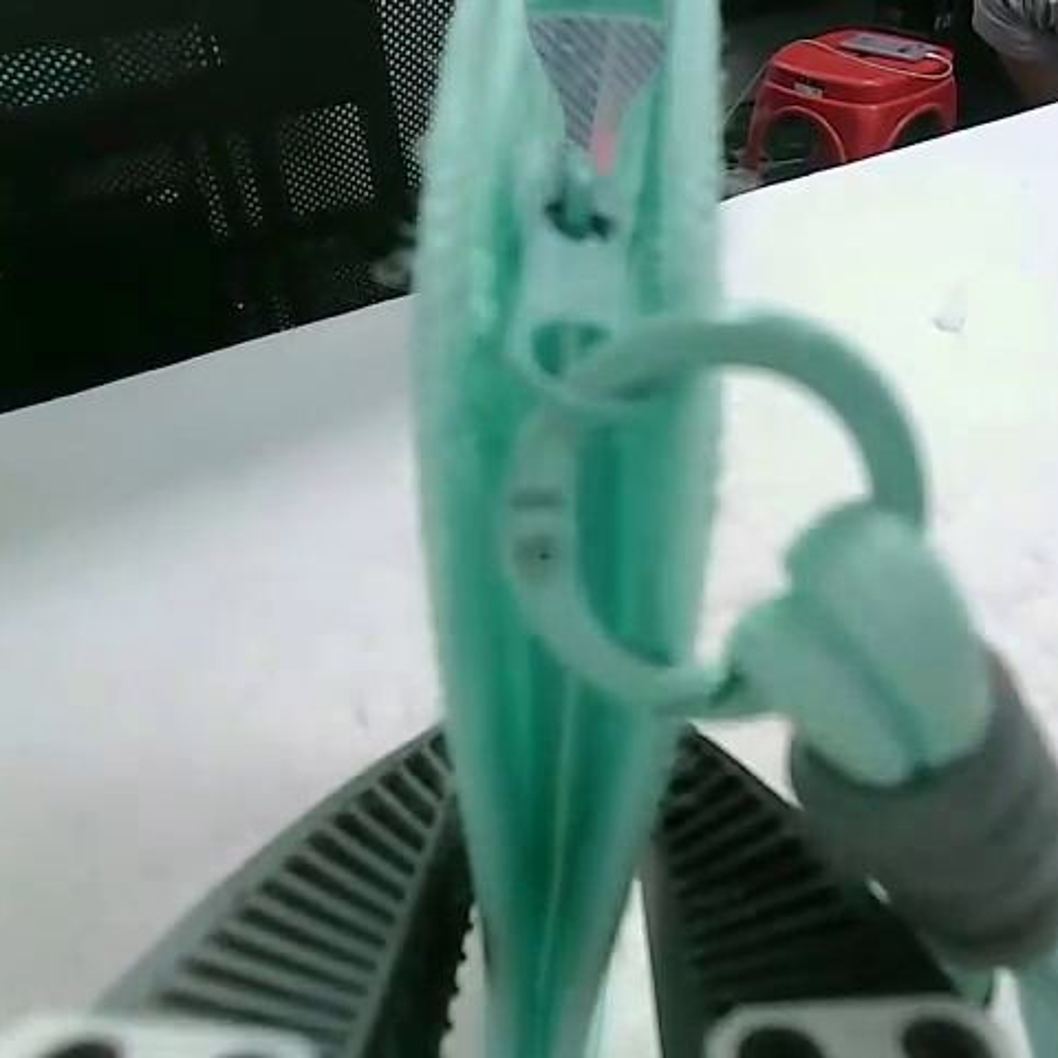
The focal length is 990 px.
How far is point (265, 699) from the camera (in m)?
0.304
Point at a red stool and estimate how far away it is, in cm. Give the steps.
Pixel: (858, 104)
Edges: (753, 117), (950, 72)
Size in pixels = √((950 − 753)² + (117 − 72)²) = 202 px
Actual size ≈ 30.3 cm
Depth = focal length × actual size ÷ size in pixels = 990 × 30.3 ÷ 202 = 148.5 cm
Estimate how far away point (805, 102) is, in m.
1.576
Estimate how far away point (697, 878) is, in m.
0.097
